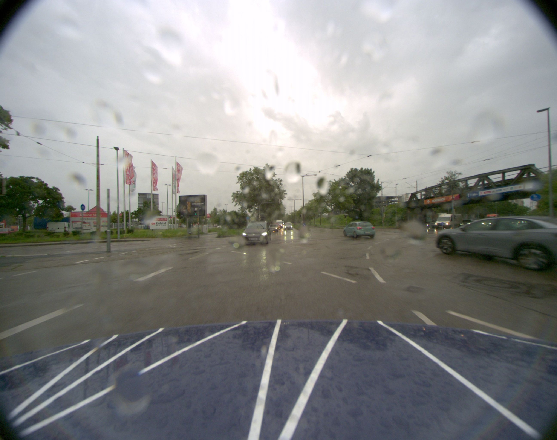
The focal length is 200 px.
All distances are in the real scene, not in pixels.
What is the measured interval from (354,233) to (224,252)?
11.9m

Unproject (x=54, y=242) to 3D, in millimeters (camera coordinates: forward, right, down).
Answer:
(16723, -19241, 1687)

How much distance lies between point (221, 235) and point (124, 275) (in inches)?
655

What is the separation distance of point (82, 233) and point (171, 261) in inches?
806

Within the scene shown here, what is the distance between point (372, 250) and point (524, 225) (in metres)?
5.29

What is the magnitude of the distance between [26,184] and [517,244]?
47227 millimetres

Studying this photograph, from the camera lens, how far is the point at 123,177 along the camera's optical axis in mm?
26642

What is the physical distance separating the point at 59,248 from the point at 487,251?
23395mm

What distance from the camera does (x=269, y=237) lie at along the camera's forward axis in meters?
13.8

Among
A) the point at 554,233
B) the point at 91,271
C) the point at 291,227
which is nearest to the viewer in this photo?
the point at 554,233

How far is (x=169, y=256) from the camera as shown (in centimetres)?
958

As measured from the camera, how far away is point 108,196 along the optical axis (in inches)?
429

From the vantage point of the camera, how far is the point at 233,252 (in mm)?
10442

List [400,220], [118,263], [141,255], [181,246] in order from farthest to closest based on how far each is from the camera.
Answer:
[400,220] > [181,246] > [141,255] > [118,263]

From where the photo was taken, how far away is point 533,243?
5589mm

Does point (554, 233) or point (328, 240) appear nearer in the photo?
point (554, 233)

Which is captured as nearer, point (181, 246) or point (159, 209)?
point (181, 246)

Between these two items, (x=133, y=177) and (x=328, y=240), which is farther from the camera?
(x=133, y=177)

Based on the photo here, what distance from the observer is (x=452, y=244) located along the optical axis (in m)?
8.26

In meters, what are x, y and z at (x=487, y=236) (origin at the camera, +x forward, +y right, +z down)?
(6.82, 7.26, 0.50)

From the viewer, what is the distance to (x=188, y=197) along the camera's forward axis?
25.9 metres

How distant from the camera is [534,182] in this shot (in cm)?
2538

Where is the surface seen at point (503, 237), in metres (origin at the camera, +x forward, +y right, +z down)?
(6.39, 7.32, 0.49)
